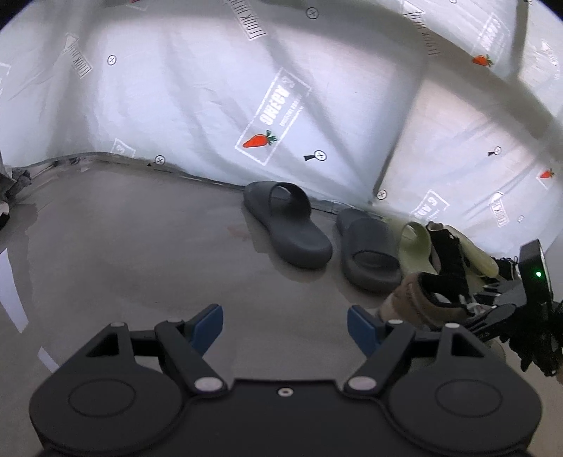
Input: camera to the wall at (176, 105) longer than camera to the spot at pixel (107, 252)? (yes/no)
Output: yes
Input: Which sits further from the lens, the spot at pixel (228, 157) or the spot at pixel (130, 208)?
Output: the spot at pixel (228, 157)
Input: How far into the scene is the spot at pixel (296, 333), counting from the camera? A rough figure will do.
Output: 33 centimetres
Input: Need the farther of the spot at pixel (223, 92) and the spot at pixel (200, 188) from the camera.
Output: the spot at pixel (200, 188)
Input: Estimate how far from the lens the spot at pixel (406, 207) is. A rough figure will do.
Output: 64 centimetres
